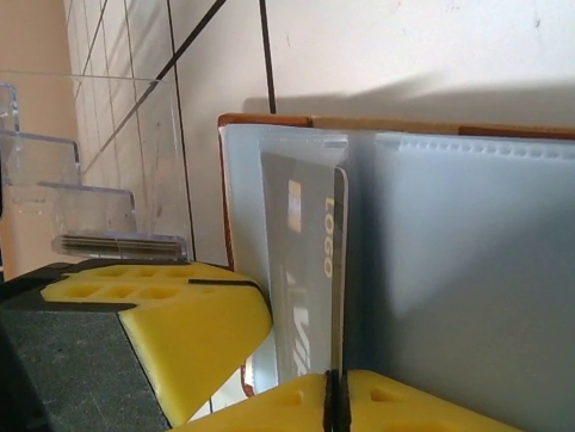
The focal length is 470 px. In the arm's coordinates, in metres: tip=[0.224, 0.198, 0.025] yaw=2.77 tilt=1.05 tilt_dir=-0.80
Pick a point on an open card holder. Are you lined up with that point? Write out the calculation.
Open card holder: at (520, 292)
Going straight down, the gripper lands at: (407, 377)
Offset right in the picture ≈ 0.037 m
Offset up in the picture ≈ 0.028 m
Picture right, in the arm's axes = (cos(yaw), sin(yaw)) = (cos(2.77), sin(2.77)) = (-0.932, 0.363)
Picture up, in the arm's axes = (-sin(yaw), cos(yaw)) = (-0.363, -0.932)
Move = offset right · picture right + offset up · picture up = 0.037 · (-0.932, 0.363) + 0.028 · (-0.363, -0.932) = (-0.045, -0.013) m
Target = tip + move = (0.224, 0.198) + (-0.045, -0.013) = (0.179, 0.185) m
Distance to move = √((-0.045)² + (-0.013)²) = 0.047 m
Lined up (within 0.02 m)? 0.047 ≥ 0.02, so no
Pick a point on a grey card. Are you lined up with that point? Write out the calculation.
Grey card: at (307, 257)
Going straight down, the gripper lands at: (407, 377)
Offset right in the picture ≈ -0.010 m
Offset up in the picture ≈ 0.027 m
Picture right, in the arm's axes = (cos(yaw), sin(yaw)) = (cos(2.77), sin(2.77)) = (-0.932, 0.363)
Picture up, in the arm's axes = (-sin(yaw), cos(yaw)) = (-0.363, -0.932)
Move = offset right · picture right + offset up · picture up = -0.010 · (-0.932, 0.363) + 0.027 · (-0.363, -0.932) = (0.000, -0.029) m
Target = tip + move = (0.224, 0.198) + (0.000, -0.029) = (0.224, 0.169) m
Distance to move = √(0.000² + (-0.029)²) = 0.029 m
Lined up (within 0.02 m)? 0.029 ≥ 0.02, so no
